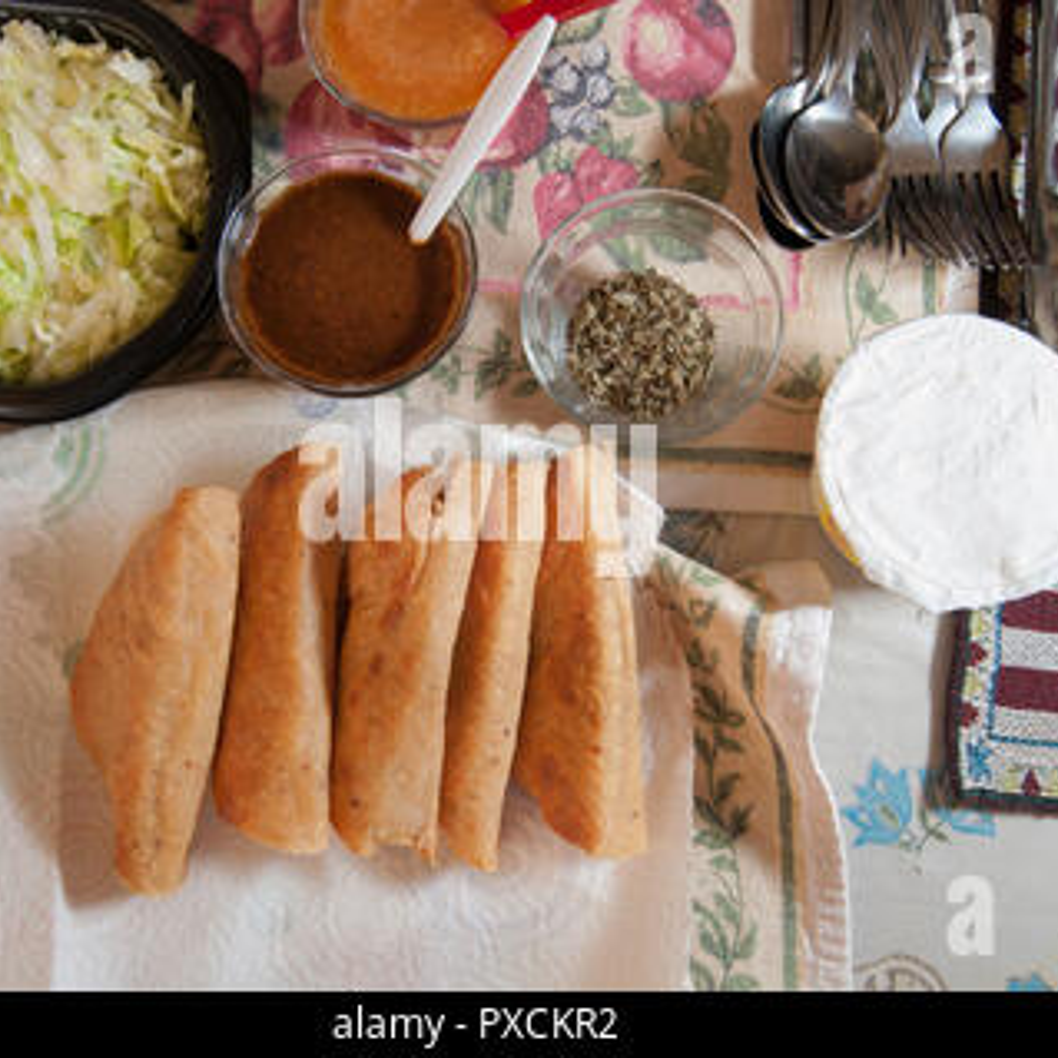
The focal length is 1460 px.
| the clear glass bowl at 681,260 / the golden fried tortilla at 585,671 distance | 7.1 inches |
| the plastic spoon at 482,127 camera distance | 20.2 inches |
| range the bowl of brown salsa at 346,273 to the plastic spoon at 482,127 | 3.0 inches |
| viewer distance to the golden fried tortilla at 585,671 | 21.1 inches |
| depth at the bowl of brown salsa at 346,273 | 21.6 inches |
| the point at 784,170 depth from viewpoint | 22.9 inches |
